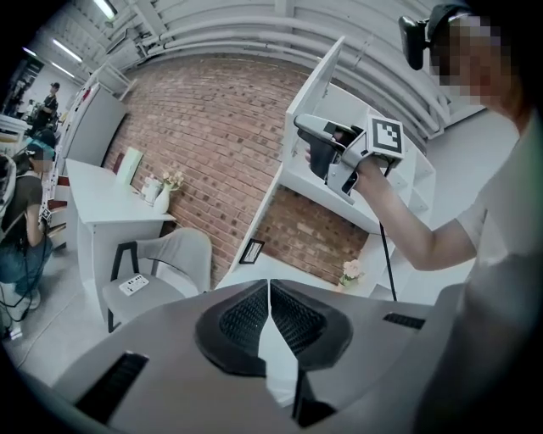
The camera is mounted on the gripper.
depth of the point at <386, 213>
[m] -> Around 0.18 meters.
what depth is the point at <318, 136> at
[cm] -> Around 19 centimeters.
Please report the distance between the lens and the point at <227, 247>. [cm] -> It's about 84 centimeters away.
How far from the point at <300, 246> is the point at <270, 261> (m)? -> roughly 0.23 meters
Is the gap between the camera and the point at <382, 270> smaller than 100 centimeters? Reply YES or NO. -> YES
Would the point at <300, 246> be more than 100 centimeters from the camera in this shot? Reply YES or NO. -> NO
